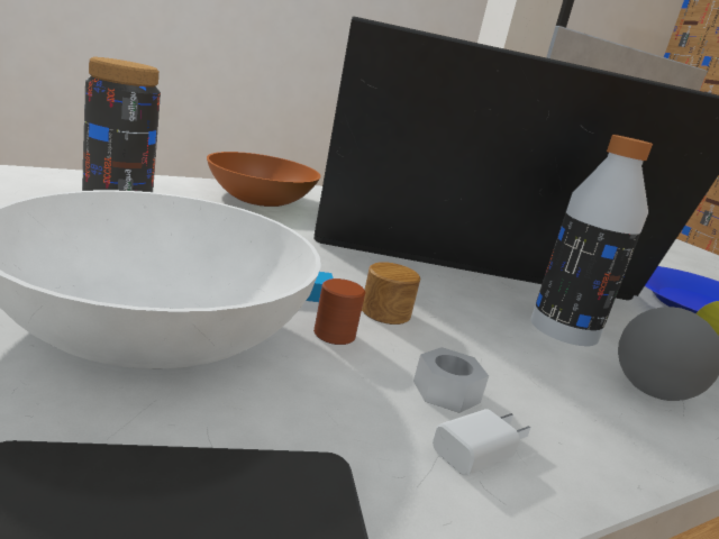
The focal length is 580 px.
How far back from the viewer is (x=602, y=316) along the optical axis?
479 millimetres

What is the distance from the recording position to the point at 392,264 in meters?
0.47

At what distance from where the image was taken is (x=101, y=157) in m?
0.51

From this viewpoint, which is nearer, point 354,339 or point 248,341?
point 248,341

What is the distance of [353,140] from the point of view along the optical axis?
0.52 meters

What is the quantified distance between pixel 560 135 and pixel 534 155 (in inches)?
1.08

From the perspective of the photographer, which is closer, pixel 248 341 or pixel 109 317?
pixel 109 317

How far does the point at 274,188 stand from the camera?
64.5 centimetres

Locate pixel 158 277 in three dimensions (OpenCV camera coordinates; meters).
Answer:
(-0.146, 0.006, 0.422)

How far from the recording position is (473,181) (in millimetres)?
543

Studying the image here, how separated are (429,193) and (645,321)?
0.741ft

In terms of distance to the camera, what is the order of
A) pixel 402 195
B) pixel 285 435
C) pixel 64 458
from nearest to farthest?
pixel 64 458 < pixel 285 435 < pixel 402 195

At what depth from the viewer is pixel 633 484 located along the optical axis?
1.050 ft

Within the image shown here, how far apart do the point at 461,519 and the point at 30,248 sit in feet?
0.99

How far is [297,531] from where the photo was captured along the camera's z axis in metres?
0.23

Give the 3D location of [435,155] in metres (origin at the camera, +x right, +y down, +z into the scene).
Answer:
(0.069, -0.104, 0.529)

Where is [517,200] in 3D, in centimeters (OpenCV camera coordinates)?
(15.0, -6.6, 55.3)

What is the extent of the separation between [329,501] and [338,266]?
1.023ft

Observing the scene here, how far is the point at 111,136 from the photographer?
1.656 ft

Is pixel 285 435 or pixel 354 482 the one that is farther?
pixel 285 435

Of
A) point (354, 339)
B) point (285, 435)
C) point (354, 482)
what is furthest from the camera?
point (354, 339)

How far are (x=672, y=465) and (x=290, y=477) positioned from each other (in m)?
0.23

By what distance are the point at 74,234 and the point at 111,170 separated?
135 millimetres
